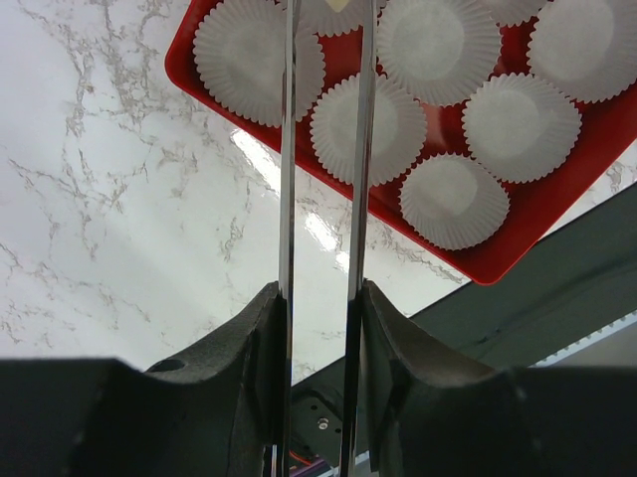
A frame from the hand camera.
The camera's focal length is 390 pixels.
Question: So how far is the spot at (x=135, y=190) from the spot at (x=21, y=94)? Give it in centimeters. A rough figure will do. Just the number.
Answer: 10

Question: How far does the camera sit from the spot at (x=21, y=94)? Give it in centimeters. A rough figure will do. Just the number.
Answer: 27

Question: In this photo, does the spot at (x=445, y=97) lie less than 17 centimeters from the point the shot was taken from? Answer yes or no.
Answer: no

